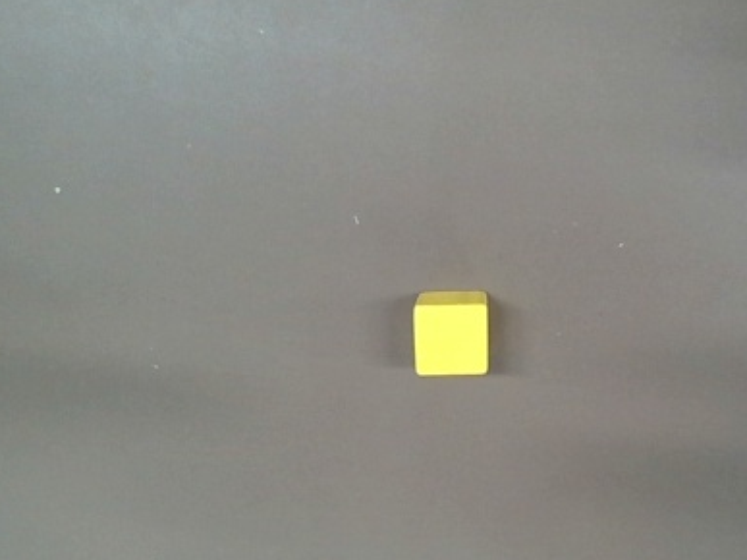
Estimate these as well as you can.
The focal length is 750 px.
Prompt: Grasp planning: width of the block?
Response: Roughly 5.1cm

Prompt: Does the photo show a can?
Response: Nope

